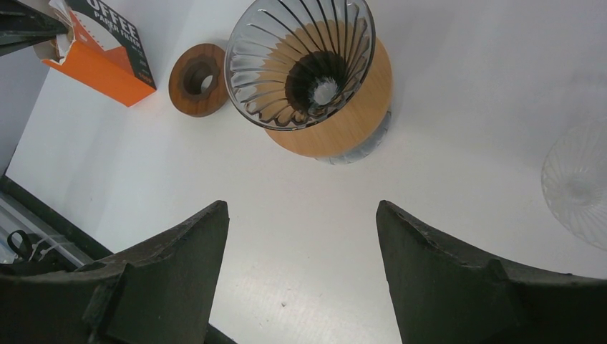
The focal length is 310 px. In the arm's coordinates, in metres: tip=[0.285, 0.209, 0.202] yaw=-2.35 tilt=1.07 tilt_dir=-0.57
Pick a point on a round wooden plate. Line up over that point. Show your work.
Round wooden plate: at (331, 137)
Where the gripper would land: (367, 211)
Gap right in the image ≈ -0.011 m
Gap up in the image ≈ 0.058 m
Image right, in the arm's axes = (cos(yaw), sin(yaw)) = (cos(-2.35), sin(-2.35)) = (-0.703, -0.711)
Image up, in the arm's axes = (-sin(yaw), cos(yaw)) = (0.711, -0.703)
Move = gap right × image right + gap up × image up = -0.011 × (-0.703, -0.711) + 0.058 × (0.711, -0.703) = (0.049, -0.033) m
Goal = tip + move = (0.285, 0.209) + (0.049, -0.033) = (0.334, 0.176) m
Length of the move = √(0.049² + (-0.033)²) = 0.059 m
Lined up before moving (within 0.02 m)? 0.059 ≥ 0.02, so no
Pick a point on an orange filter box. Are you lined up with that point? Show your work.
Orange filter box: at (102, 59)
Where the gripper would land: (367, 211)
Gap right in the image ≈ -0.308 m
Gap up in the image ≈ 0.186 m
Image right, in the arm's axes = (cos(yaw), sin(yaw)) = (cos(-2.35), sin(-2.35)) = (-0.703, -0.711)
Image up, in the arm's axes = (-sin(yaw), cos(yaw)) = (0.711, -0.703)
Move = gap right × image right + gap up × image up = -0.308 × (-0.703, -0.711) + 0.186 × (0.711, -0.703) = (0.349, 0.088) m
Goal = tip + move = (0.285, 0.209) + (0.349, 0.088) = (0.634, 0.297) m
Length of the move = √(0.349² + 0.088²) = 0.360 m
Lined up (within 0.02 m)? 0.360 ≥ 0.02, so no
